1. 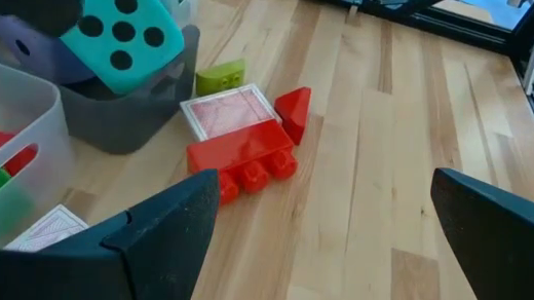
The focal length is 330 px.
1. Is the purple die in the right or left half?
left
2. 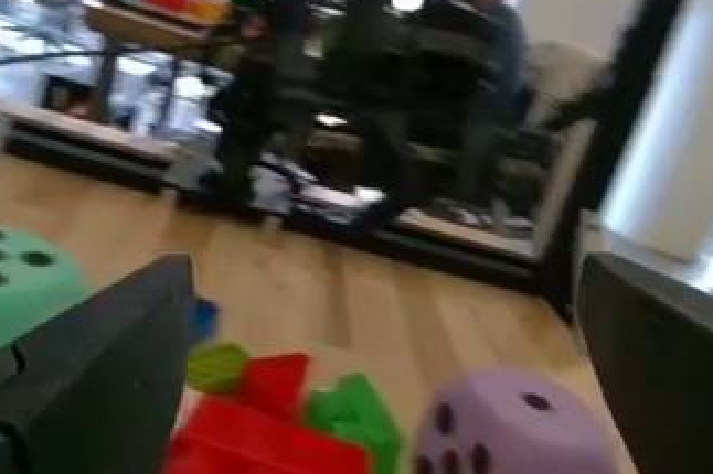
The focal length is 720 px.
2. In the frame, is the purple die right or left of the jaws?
right
